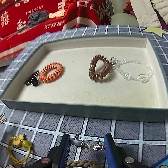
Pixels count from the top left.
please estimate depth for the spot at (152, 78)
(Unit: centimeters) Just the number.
19.7
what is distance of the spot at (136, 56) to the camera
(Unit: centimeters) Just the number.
25.2
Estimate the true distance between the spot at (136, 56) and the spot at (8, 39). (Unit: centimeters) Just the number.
151.2
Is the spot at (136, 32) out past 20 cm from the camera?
yes
